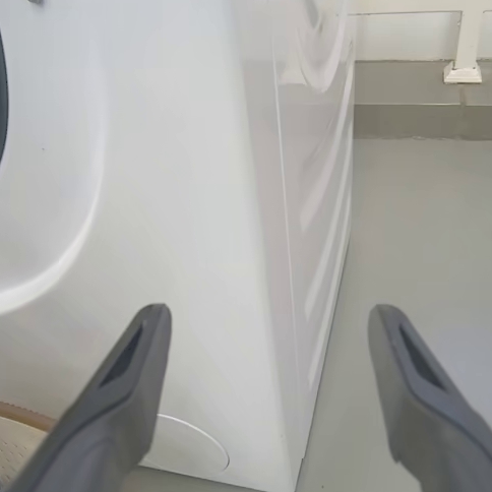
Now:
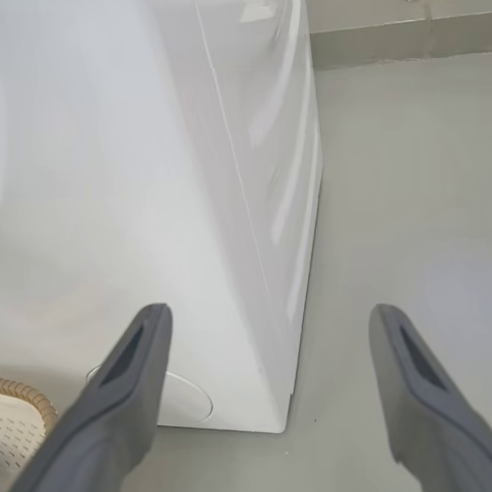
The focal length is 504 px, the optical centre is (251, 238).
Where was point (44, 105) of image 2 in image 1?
[141, 183]
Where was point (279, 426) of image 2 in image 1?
[289, 488]
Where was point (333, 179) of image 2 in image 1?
[360, 247]
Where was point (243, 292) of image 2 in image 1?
[283, 361]
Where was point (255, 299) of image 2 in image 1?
[290, 367]
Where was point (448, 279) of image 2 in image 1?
[465, 361]
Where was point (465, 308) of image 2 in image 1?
[479, 392]
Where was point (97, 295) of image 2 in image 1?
hidden
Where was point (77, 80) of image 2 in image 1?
[177, 168]
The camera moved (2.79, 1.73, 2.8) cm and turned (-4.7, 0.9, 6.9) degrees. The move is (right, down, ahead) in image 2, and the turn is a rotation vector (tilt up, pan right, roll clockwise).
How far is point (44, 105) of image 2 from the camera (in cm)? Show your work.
Same point in image 1: (141, 183)
Lens distortion: small
With the camera's turn undone = (141, 183) rotated by (4.7, -0.9, -6.9) degrees = (123, 155)
Parallax in x = 123 - 44 = 79 px
Pixels from centre = 123 - 251 = -128 px
Depth = (focal length * move right - pixels from centre * move ahead) / parallax = (504 * 2.79 - (-128) * 2.8) / 79 = (1406.16 - (-358.4)) / 79 = 1764.56 / 79 = 22.3 cm
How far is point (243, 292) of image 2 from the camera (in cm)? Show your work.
Same point in image 1: (283, 361)
Lens distortion: small
With the camera's turn undone = (283, 361) rotated by (4.7, -0.9, -6.9) degrees = (286, 314)
Parallax in x = 286 - 243 = 43 px
Pixels from centre = 286 - 251 = 35 px
Depth = (focal length * move right - pixels from centre * move ahead) / parallax = (504 * 2.79 - 35 * 2.8) / 43 = (1406.16 - 98) / 43 = 1308.16 / 43 = 30.4 cm
